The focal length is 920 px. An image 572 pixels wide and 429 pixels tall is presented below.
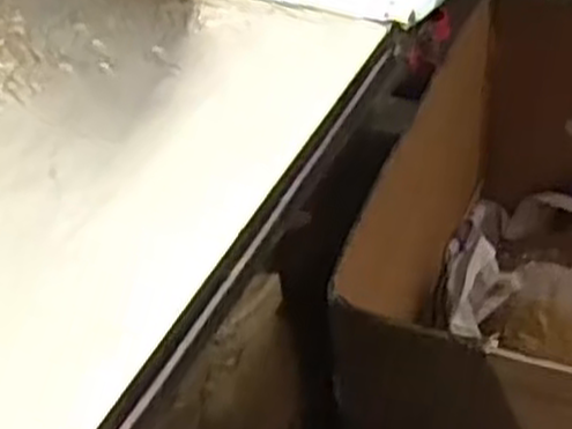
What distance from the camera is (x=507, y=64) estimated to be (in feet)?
4.406

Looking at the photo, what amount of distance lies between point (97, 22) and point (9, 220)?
0.223m

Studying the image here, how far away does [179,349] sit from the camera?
1.640 ft

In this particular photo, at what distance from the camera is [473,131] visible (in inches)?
53.11

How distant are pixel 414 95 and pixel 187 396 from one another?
895 mm

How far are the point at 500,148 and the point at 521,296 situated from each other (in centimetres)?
28.2

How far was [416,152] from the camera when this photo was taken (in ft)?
4.353

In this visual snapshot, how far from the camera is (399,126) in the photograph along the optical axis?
1645mm

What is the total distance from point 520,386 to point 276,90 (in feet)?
1.106

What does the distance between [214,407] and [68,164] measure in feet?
1.280

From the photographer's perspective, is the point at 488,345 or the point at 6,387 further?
the point at 488,345

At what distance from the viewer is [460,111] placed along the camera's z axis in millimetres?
1289

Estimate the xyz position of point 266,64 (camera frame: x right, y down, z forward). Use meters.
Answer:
(-0.014, -0.113, 0.690)

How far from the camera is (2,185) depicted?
60.0 cm

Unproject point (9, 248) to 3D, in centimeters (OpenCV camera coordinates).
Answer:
(-16.3, 1.9, 55.0)

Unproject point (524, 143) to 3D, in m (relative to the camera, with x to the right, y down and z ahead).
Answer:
(0.380, -0.113, 1.456)

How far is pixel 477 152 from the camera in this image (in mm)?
1404

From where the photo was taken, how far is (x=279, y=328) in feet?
3.072

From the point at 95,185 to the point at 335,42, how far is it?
219 mm
